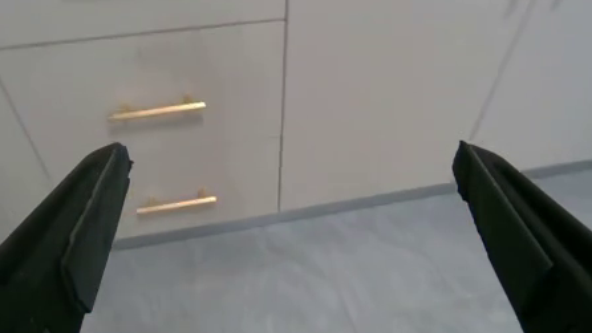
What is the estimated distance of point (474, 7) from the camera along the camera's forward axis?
718 mm

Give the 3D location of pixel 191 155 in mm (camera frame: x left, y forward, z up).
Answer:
(194, 794, 20)

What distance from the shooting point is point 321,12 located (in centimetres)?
66.3

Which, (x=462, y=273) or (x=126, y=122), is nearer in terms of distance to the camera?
(x=126, y=122)

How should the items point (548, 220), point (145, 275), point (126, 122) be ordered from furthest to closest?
point (145, 275)
point (126, 122)
point (548, 220)

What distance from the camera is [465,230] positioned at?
1058mm

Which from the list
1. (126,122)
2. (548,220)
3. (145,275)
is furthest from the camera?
(145,275)

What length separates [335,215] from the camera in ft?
3.461

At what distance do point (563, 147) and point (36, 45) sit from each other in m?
1.162

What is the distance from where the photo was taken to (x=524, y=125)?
0.999 metres

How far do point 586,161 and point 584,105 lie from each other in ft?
0.925

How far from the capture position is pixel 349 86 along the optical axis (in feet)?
2.539

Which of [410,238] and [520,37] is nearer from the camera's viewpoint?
[520,37]

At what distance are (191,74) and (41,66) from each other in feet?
0.707

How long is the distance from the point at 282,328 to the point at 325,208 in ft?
0.987

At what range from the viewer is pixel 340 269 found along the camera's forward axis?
96.5cm

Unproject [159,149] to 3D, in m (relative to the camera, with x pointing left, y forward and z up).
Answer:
(0.245, 0.764, 0.031)

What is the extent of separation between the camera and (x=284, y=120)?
31.22 inches

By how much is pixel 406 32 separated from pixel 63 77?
0.544 meters

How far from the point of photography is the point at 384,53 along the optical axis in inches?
29.37

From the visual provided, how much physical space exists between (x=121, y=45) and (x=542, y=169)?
1.074m

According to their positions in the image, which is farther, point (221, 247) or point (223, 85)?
point (221, 247)

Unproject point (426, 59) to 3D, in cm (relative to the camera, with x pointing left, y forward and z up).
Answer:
(-22.7, 77.7, 18.8)
